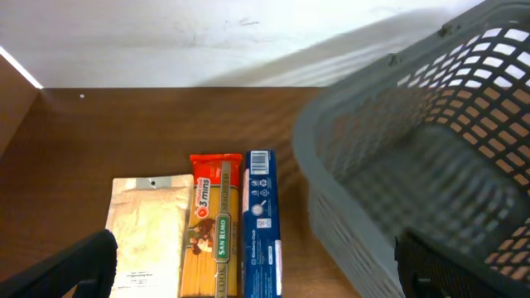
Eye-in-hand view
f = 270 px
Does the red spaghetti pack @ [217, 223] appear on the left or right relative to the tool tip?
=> left
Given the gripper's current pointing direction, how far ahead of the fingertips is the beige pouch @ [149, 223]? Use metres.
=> about 0.293 m
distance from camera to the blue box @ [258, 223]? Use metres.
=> about 0.415 m
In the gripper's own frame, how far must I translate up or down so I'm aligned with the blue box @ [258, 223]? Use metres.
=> 0.213 m down
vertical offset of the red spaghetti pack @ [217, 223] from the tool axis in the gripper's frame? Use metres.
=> 0.242 m down
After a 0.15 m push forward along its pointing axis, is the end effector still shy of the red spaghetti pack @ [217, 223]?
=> yep
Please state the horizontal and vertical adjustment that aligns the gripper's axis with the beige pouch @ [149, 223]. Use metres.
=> 0.205 m left and 0.251 m down
